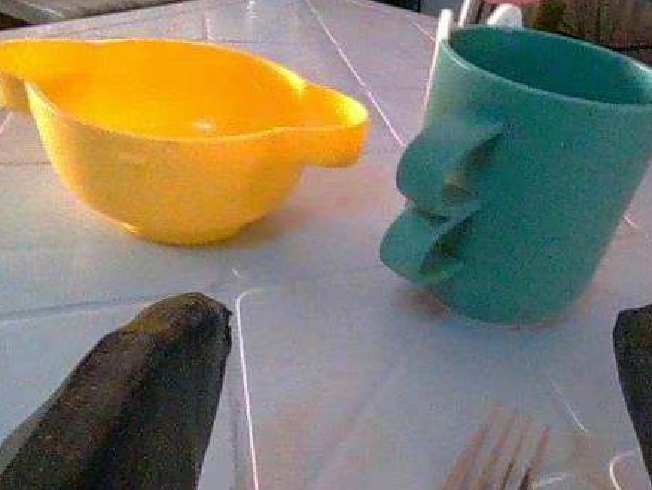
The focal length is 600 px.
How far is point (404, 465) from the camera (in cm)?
16.9
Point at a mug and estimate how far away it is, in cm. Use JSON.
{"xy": [524, 164], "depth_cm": 17.5}
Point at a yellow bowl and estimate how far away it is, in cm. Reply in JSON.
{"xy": [183, 140], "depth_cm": 18.9}
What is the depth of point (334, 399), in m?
0.185
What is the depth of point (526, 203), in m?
0.182
